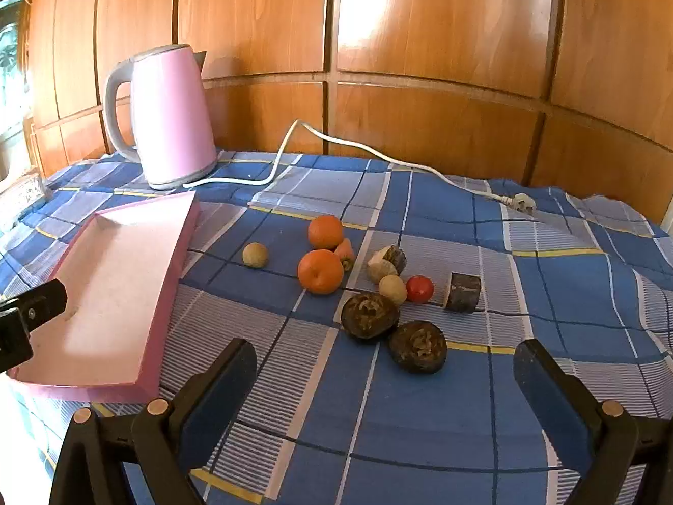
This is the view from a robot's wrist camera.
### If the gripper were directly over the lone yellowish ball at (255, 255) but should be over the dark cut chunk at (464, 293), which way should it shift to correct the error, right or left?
right

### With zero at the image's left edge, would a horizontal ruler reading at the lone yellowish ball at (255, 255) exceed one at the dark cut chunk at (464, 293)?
no

